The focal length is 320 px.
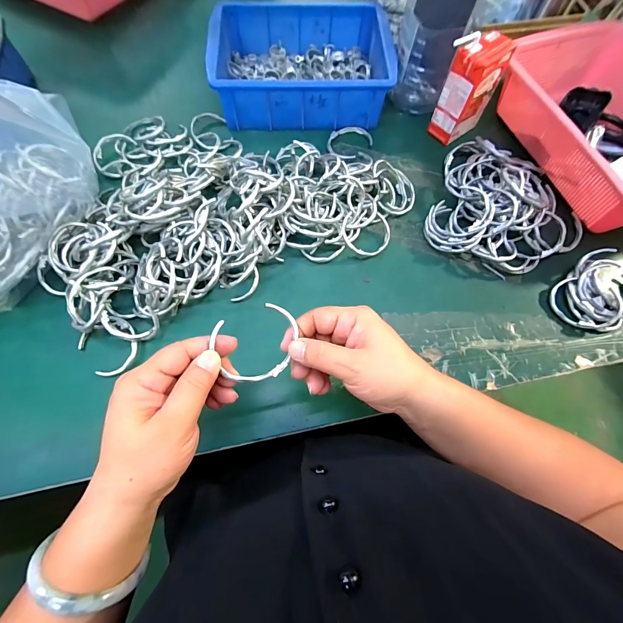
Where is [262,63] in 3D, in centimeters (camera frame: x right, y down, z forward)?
(-7.7, -38.7, 49.3)

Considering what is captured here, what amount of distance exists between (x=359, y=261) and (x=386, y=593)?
31.0 centimetres

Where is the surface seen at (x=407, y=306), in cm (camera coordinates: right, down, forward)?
(11.1, -0.6, 36.7)

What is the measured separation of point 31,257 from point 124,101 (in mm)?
301

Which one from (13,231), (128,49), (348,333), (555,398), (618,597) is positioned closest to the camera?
(618,597)

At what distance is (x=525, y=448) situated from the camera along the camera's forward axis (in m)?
0.249

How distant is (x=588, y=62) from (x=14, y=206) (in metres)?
0.762

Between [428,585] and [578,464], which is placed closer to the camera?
[428,585]

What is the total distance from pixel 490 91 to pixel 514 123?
72mm

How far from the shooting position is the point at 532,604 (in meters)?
0.139

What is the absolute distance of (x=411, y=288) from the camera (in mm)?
374

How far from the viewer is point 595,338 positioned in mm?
358

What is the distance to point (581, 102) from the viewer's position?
0.440 m

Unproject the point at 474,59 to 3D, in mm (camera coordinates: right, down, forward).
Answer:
(187, -289, 362)

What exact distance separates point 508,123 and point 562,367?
35.4 centimetres

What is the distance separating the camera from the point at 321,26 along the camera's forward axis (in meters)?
0.476

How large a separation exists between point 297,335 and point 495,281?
273 mm

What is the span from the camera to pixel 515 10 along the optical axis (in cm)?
49.9

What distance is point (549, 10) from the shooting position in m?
0.488

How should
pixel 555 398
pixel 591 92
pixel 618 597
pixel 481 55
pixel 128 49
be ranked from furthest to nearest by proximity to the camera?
pixel 555 398
pixel 128 49
pixel 591 92
pixel 481 55
pixel 618 597

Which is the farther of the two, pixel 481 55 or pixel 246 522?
pixel 481 55

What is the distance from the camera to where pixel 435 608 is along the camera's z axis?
0.141m
